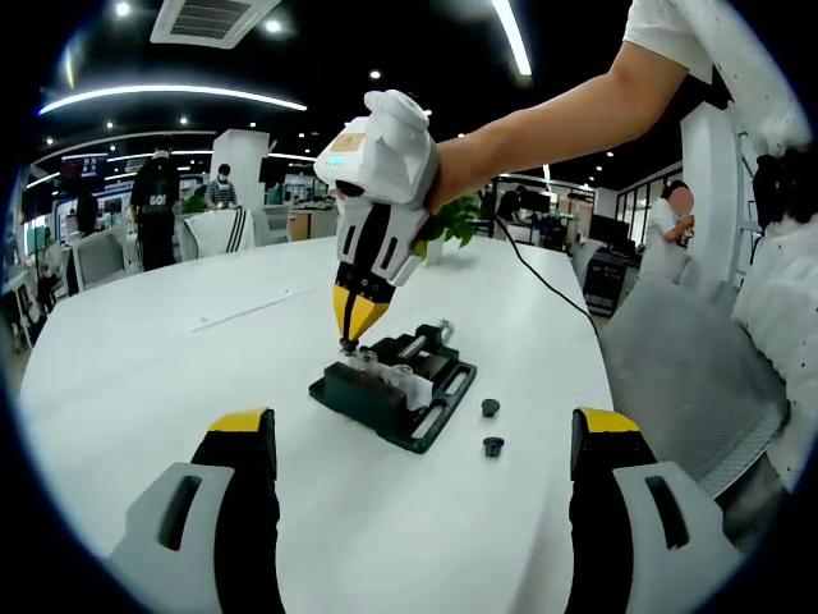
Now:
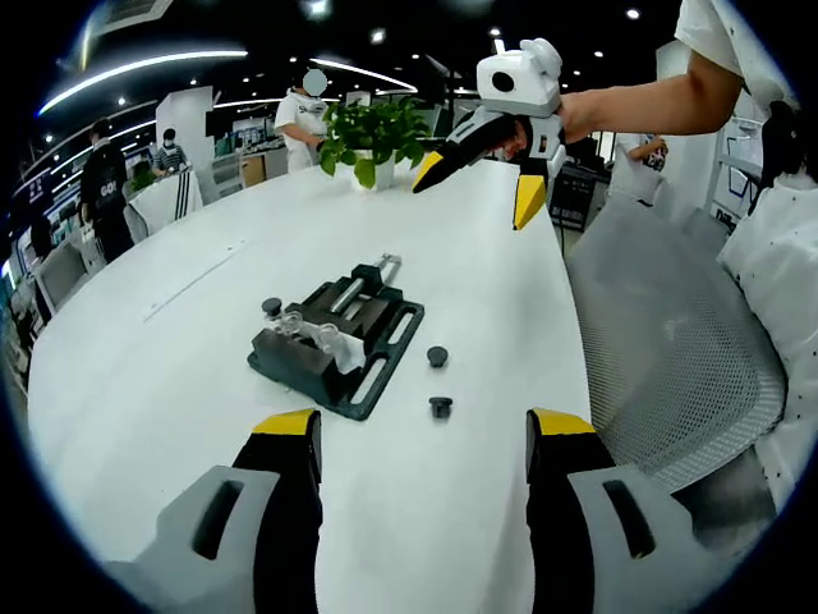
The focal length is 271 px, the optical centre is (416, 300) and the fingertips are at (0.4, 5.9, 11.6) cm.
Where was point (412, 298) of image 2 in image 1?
[465, 360]
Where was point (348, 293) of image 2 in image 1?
[413, 346]
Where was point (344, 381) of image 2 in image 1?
[409, 417]
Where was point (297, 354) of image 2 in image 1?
[369, 388]
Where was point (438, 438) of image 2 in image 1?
[490, 472]
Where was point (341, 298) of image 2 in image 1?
[407, 349]
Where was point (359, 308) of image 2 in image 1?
[420, 362]
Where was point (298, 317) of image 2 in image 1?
[373, 357]
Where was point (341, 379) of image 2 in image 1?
[408, 414]
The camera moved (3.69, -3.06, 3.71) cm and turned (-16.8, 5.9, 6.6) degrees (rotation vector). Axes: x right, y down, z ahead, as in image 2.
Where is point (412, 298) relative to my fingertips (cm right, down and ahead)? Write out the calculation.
Same point in image 1: (465, 360)
Lens distortion: small
Corrected for the turn = (465, 360) rotated by (16.8, -5.9, -6.6) degrees = (438, 275)
Disparity in x = 438 − 412 = 26 px
Pixels from centre = 438 − 416 = 22 px
Depth = (focal length × move right − pixels from centre × move ahead) ÷ disparity = (271 × 3.69 − 22 × 3.71) ÷ 26 = (999.99 − 81.62) ÷ 26 = 918.37 ÷ 26 = 35.3 cm
Right of the camera = (x − centre x) × depth ÷ focal length = (412 − 416) × 35.3 ÷ 271 = -0.5 cm
Down from the camera = (y − centre y) × depth ÷ focal length = (298 − 300) × 35.3 ÷ 271 = -0.3 cm
From the fingertips = (right, down, depth) − fingertips = (-0.5, -0.3, 35.3) − (0.4, 5.9, 11.6) = (-0.9, -6.2, 23.7) cm
Between the fingers? no
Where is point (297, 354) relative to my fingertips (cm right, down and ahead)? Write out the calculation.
Same point in image 1: (369, 388)
Lens distortion: too large to triangulate
Depth ≈ 19.7 cm
Right of the camera ≈ -9.5 cm
Down from the camera ≈ 4.3 cm
From the fingertips = (right, down, depth) − fingertips = (-9.5, 4.3, 19.7) − (0.4, 5.9, 11.6) = (-9.9, -1.6, 8.1) cm
Between the fingers? no
